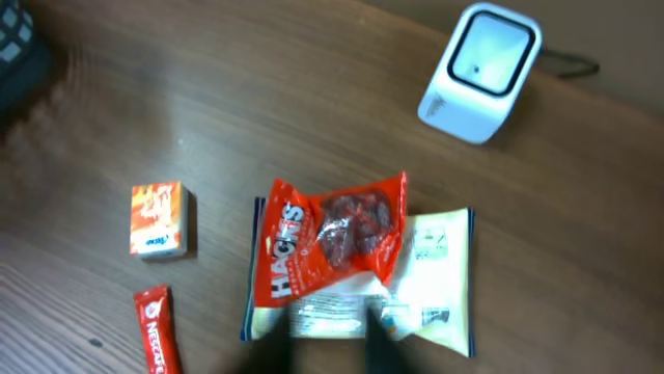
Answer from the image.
To push the barcode at (x=432, y=313) away from the red packet at (x=150, y=300), should I put my hand on the right or left side of the barcode at (x=432, y=313), as seen from the camera?
=> left
Scanning the image like a line of English text, which would you come to first, the red packet at (x=150, y=300) or the barcode at (x=432, y=313)?
=> the red packet
